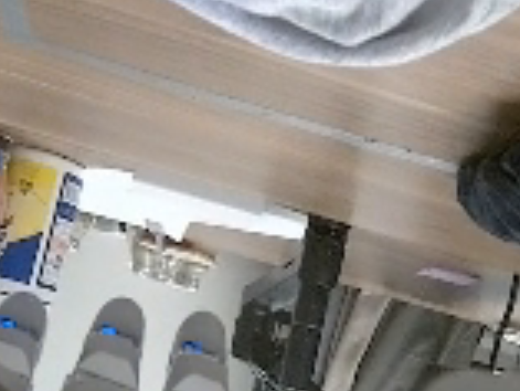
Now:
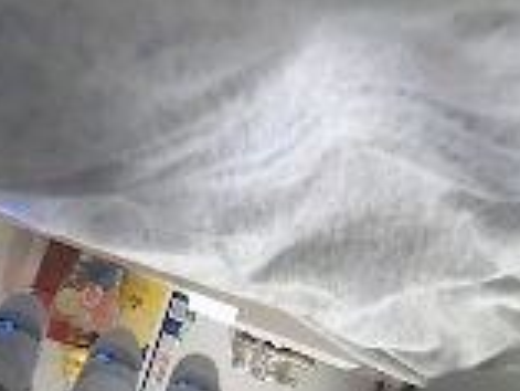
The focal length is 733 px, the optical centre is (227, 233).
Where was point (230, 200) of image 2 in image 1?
out of view
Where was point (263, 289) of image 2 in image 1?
out of view
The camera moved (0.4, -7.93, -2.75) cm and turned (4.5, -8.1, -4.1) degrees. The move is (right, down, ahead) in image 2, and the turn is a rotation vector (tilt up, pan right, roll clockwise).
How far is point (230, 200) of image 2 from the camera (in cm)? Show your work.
Same point in image 1: out of view, so can't triangulate
Depth ≈ 17.4 cm
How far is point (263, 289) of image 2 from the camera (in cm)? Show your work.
Same point in image 1: out of view, so can't triangulate
Depth ≈ 21.1 cm
